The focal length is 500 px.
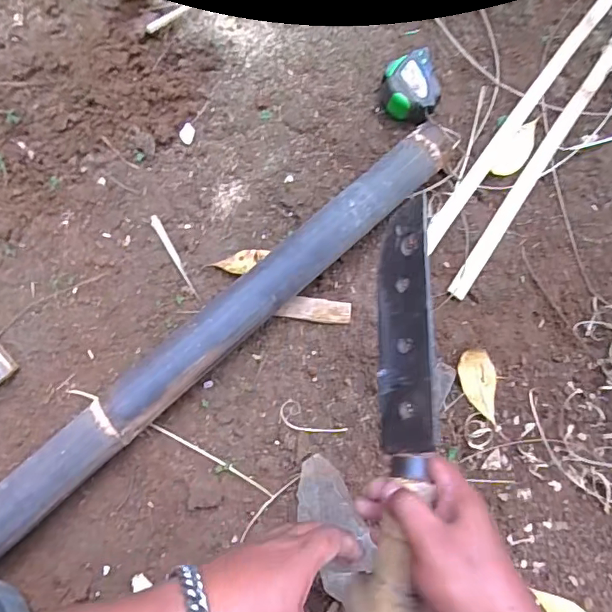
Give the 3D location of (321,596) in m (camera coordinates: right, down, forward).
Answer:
(0.017, 0.305, 0.526)

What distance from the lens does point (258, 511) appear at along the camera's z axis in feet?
1.767

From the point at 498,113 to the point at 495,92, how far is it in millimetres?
28

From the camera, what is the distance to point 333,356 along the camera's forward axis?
1.868ft

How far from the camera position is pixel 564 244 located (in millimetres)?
601

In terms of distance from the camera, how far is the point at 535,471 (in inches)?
21.88

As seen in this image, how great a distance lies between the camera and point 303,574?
1.063 ft

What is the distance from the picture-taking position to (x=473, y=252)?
1.897ft

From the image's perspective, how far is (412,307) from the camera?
0.410 meters

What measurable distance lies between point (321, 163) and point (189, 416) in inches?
13.10

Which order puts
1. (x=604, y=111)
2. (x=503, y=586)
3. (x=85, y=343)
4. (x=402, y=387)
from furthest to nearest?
(x=604, y=111)
(x=85, y=343)
(x=402, y=387)
(x=503, y=586)

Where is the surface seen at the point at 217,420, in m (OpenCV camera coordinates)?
(-0.098, 0.126, 0.549)

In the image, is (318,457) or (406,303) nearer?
(406,303)

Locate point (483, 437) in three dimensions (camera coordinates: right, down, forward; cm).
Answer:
(20.1, 14.8, 56.3)

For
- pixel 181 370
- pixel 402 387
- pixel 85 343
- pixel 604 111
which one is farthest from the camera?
pixel 604 111

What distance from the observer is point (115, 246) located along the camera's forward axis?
0.578m

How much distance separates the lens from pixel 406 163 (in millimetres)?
544

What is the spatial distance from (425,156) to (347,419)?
0.304 meters

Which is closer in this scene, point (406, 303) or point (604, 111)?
point (406, 303)

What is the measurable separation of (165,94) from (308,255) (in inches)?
11.03

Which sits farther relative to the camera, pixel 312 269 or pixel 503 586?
pixel 312 269

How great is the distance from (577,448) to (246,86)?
57.6 centimetres

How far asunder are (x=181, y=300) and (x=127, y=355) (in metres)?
0.084
